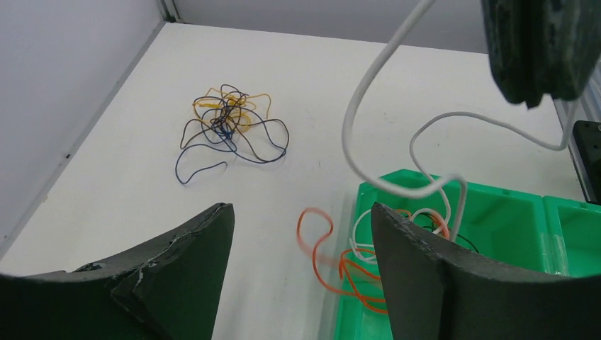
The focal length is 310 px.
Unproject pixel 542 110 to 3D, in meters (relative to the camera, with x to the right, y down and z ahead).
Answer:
(0.369, -0.096, 0.472)

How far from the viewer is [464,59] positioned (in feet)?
1.76

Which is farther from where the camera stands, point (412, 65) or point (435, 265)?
point (412, 65)

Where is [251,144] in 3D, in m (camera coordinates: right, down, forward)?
(-0.077, -0.041, 0.445)

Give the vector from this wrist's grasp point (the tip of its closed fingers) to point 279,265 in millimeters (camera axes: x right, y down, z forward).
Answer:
(-27, 88, 204)

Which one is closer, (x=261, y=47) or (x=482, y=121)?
(x=482, y=121)

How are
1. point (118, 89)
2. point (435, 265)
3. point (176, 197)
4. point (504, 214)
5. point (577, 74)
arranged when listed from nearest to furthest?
point (577, 74)
point (435, 265)
point (504, 214)
point (176, 197)
point (118, 89)

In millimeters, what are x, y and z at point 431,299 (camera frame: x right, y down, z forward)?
(33, 34, 81)

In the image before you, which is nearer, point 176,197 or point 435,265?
point 435,265

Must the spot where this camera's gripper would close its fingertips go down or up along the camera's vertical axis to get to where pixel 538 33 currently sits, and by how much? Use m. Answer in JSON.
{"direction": "up", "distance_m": 0.043}

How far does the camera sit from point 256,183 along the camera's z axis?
1.347 ft

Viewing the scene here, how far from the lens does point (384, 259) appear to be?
5.01 inches

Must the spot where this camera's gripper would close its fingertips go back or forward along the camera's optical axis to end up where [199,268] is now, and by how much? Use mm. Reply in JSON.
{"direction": "back", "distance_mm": 45}

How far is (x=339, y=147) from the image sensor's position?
1.444 feet

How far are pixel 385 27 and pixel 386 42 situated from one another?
27 mm

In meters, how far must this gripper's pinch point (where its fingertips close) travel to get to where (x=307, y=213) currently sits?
0.24

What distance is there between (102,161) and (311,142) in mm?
300

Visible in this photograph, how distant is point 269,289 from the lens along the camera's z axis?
0.34 meters

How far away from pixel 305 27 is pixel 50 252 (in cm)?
54.5

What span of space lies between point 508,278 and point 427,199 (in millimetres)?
306

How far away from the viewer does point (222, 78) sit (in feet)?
1.70

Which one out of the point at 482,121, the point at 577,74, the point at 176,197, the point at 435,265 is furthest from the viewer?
the point at 482,121

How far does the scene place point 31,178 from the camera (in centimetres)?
41.3

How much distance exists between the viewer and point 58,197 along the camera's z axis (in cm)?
40.5

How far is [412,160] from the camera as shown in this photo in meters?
0.43

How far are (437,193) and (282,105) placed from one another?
0.27 metres

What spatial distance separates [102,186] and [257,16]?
1.389ft
